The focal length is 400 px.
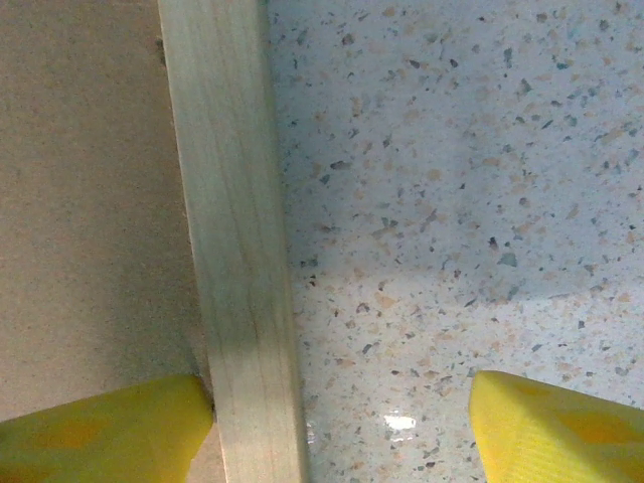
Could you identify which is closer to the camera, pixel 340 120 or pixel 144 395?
pixel 144 395

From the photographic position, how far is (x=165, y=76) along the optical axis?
8.7 cm

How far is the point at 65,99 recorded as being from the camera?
0.286ft

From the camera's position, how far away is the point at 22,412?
10.2 cm

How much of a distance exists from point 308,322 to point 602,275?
8.7 centimetres

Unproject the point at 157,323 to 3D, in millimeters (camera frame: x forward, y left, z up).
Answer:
(99, 42, -20)

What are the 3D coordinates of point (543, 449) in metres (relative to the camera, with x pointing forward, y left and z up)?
(0.063, -0.036, -0.033)

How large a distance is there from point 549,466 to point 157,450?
0.070 m

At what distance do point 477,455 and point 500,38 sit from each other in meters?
0.122

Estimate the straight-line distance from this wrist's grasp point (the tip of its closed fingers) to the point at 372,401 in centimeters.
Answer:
3.0

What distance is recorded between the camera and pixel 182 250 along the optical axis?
0.095 meters

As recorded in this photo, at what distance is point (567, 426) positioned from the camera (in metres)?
0.066

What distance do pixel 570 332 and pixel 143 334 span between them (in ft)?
0.397

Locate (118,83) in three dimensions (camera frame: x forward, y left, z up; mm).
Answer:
(87, 46, 36)

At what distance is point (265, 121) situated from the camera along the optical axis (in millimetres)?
78

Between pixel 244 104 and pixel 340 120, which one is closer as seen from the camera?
pixel 244 104

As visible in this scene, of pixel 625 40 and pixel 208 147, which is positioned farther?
pixel 625 40

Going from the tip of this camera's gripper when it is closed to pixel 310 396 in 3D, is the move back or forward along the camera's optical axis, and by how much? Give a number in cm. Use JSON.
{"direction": "forward", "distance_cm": 2.3}

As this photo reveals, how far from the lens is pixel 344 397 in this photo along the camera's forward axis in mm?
117

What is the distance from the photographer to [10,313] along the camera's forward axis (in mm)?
97

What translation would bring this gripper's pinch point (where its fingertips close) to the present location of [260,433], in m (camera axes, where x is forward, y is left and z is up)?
(0.001, 0.017, -0.010)

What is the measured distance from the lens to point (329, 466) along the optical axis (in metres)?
0.121

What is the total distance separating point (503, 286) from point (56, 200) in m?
0.119

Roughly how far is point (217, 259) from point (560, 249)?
0.094 m

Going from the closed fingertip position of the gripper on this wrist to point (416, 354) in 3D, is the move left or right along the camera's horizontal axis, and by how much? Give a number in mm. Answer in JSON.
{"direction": "right", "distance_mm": 26}
